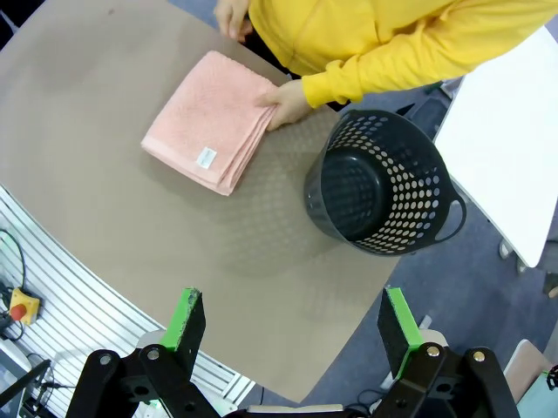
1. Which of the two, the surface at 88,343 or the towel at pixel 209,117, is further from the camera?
The surface at 88,343
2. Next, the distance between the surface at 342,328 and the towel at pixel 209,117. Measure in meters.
0.528 m
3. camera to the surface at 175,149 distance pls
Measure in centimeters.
56.6 cm
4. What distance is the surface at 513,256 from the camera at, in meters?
1.835 m
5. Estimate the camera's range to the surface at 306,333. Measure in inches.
25.6 in
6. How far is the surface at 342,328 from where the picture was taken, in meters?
0.665 m
